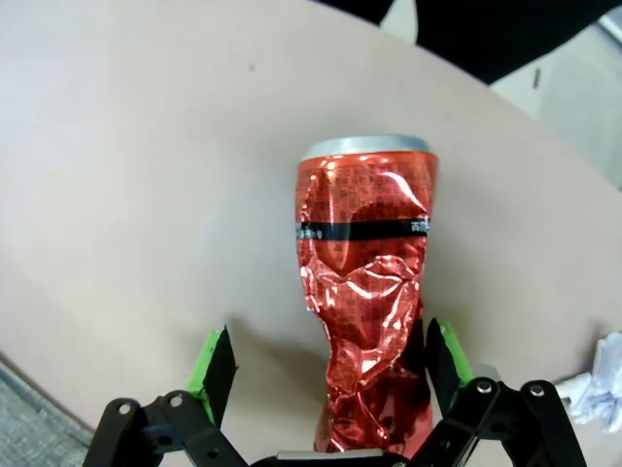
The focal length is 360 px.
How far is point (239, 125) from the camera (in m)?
0.154
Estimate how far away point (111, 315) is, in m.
0.165
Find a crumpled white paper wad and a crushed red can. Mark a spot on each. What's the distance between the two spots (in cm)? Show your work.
Crumpled white paper wad: at (598, 382), depth ≈ 13.2 cm
Crushed red can: at (364, 293), depth ≈ 11.0 cm
Offset in the image plane ≈ 14.8 cm
Depth offset = 13.2 - 11.0 = 2.2 cm
Total distance = √(offset in the image plane² + depth offset²) = √(14.8² + 2.2²) = 15.0 cm
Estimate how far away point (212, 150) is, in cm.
15.6
